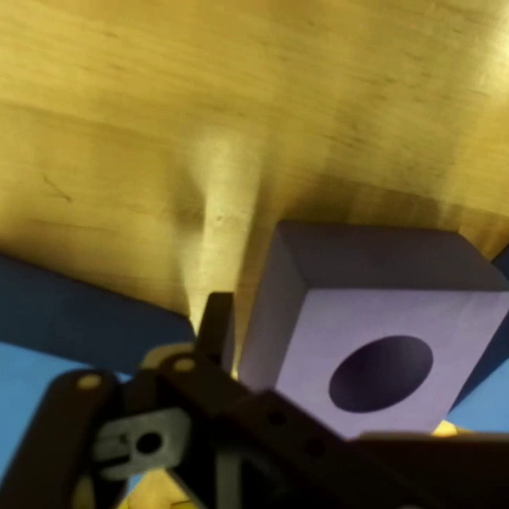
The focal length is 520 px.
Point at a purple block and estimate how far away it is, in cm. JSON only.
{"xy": [394, 317], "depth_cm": 16.1}
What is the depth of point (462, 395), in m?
0.202
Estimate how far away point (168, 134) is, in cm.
15.5
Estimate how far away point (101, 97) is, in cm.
14.5
